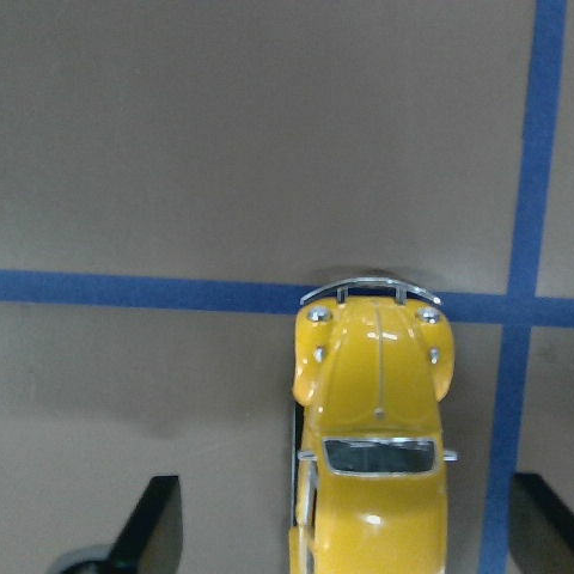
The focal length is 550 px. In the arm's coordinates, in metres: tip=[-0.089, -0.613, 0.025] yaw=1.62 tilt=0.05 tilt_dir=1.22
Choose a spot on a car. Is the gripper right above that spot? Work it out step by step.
Car: pixel (372, 335)
Spot straight below the gripper: (348, 487)
Offset right in the picture: about 0.008 m
Offset up in the picture: about 0.044 m
Picture right, in the arm's axes = (cos(yaw), sin(yaw)) = (cos(1.62), sin(1.62)) = (-0.049, 0.999)
Picture up, in the arm's axes = (-sin(yaw), cos(yaw)) = (-0.999, -0.049)
Move = offset right * picture right + offset up * picture up = 0.008 * (-0.049, 0.999) + 0.044 * (-0.999, -0.049) = (-0.044, 0.006) m
Goal = tip + move = (-0.089, -0.613) + (-0.044, 0.006) = (-0.133, -0.607) m
Distance to move = sqrt((-0.044)^2 + 0.006^2) = 0.044 m
Lined up (within 0.02 m)? 0.044 >= 0.02, so no
